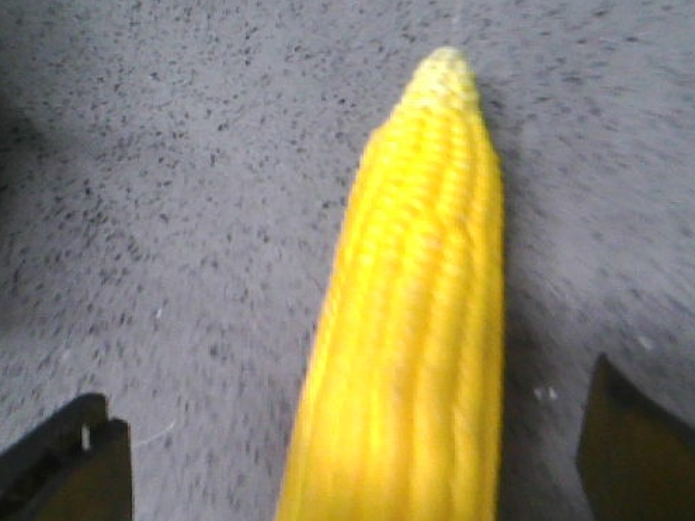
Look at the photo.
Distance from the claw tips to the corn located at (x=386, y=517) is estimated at 4.0 cm.
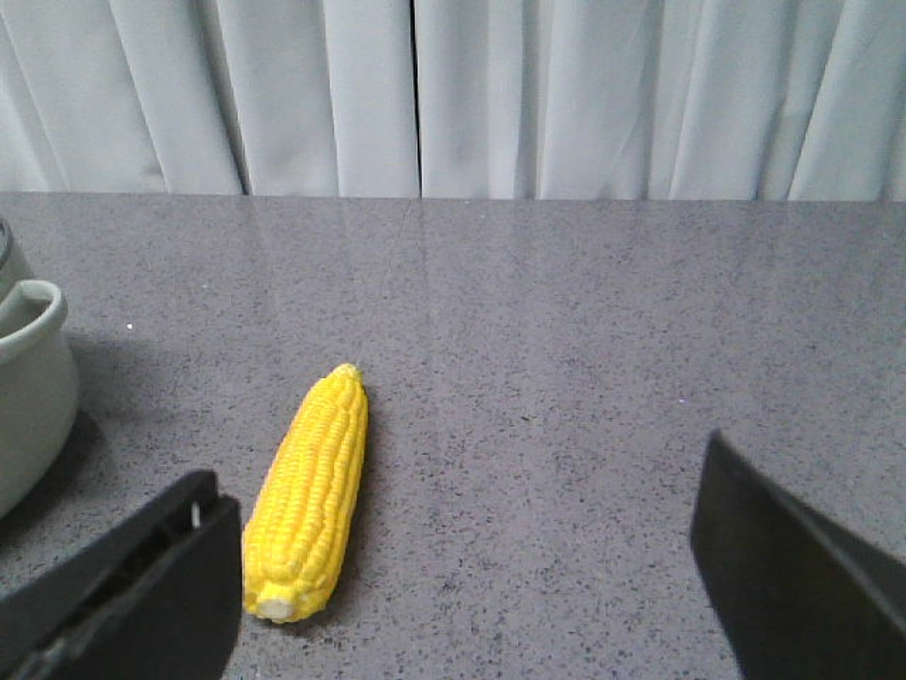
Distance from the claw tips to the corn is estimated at 23.3 cm.
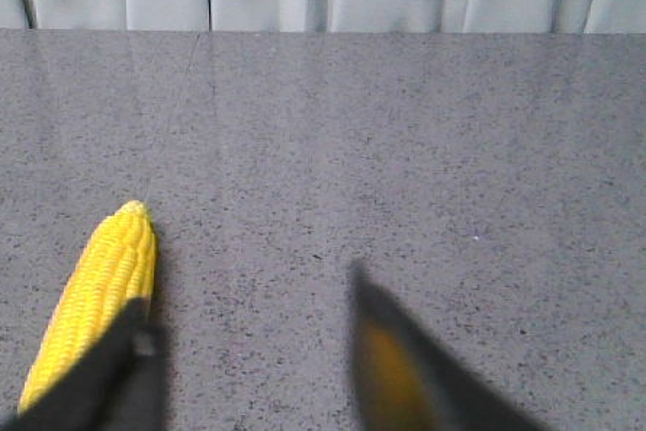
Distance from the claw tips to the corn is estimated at 27.9 cm.
